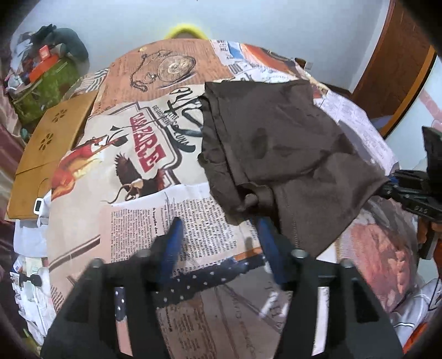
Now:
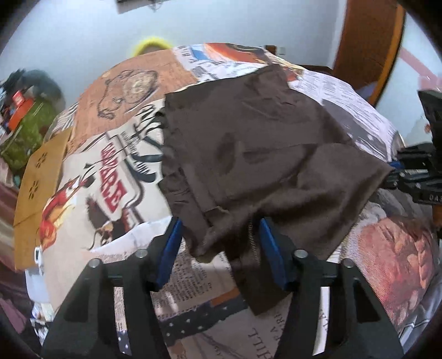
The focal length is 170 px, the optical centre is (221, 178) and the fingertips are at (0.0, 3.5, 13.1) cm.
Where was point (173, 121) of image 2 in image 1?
[216, 107]
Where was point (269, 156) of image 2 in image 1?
[293, 152]
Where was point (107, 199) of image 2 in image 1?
[142, 159]
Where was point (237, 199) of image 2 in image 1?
[266, 179]
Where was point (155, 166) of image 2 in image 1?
[194, 140]
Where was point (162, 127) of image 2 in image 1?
[202, 109]
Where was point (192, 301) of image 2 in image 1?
[216, 256]
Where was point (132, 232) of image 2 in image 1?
[165, 192]
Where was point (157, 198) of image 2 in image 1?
[194, 166]
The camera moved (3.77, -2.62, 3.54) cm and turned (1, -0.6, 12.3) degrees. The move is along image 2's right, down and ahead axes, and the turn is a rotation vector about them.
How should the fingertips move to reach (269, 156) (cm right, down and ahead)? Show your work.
Same point in image 1: (293, 152)
Lens distortion: too large to triangulate
Depth by eye ≈ 18.1 cm
Right of the camera ≈ 5.2 cm
Down from the camera ≈ -2.5 cm
Offset = (right, down, depth) − fingertips = (5.2, -2.5, 18.1) − (0.0, 3.5, 13.1) = (5.2, -6.0, 5.0) cm
Would the fingertips close on that exact spot? no
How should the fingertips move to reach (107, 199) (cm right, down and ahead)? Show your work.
Same point in image 1: (142, 159)
Lens distortion: too large to triangulate
Depth by eye ≈ 18.6 cm
Right of the camera ≈ -15.0 cm
Down from the camera ≈ 2.7 cm
Offset = (right, down, depth) − fingertips = (-15.0, 2.7, 18.6) − (0.0, 3.5, 13.1) = (-15.0, -0.8, 5.5) cm
Would the fingertips close on that exact spot? no
